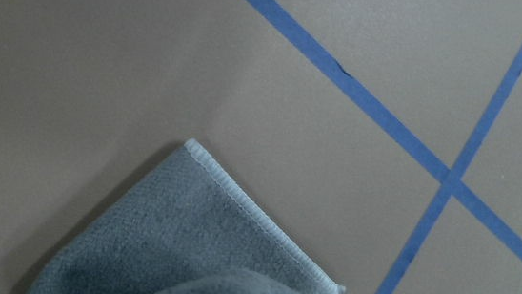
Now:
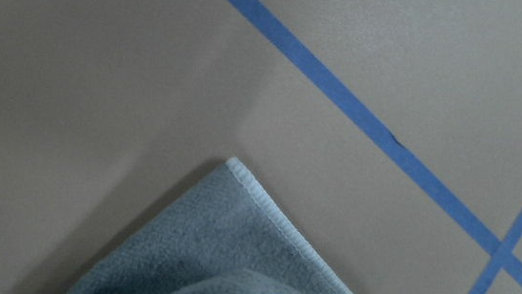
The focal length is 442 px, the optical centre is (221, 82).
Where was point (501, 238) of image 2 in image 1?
[450, 166]
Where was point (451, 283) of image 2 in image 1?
[403, 209]
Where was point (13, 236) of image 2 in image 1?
out of view
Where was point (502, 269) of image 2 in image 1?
[452, 196]
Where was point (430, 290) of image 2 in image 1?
[382, 216]
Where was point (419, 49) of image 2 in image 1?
out of view
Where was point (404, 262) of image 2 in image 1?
[356, 188]
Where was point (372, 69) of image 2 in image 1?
[318, 0]
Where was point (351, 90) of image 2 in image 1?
[297, 20]
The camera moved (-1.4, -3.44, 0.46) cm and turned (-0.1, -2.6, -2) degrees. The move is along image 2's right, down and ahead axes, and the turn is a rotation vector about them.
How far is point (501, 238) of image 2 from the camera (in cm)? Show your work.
Same point in image 1: (450, 166)
Lens distortion: small
With the camera's turn undone = (450, 166) rotated by (0.1, 2.6, 2) degrees = (473, 176)
Shift in y = 176 - 238 = -62 px
Pixels from centre = 176 - 82 = 94 px
Depth = (focal length * move down - pixels from centre * move ahead) / shift = (442 * (-3.44) - 94 * 0.46) / (-62) = (-1520.48 - 43.24) / (-62) = -1563.72 / (-62) = 25.2 cm
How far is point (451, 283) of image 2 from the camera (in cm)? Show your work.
Same point in image 1: (403, 209)
Lens distortion: small
With the camera's turn undone = (403, 209) rotated by (0.1, 2.6, 2) degrees = (422, 217)
Shift in y = 217 - 283 = -66 px
Pixels from centre = 217 - 82 = 135 px
Depth = (focal length * move down - pixels from centre * move ahead) / shift = (442 * (-3.44) - 135 * 0.46) / (-66) = (-1520.48 - 62.1) / (-66) = -1582.58 / (-66) = 24.0 cm
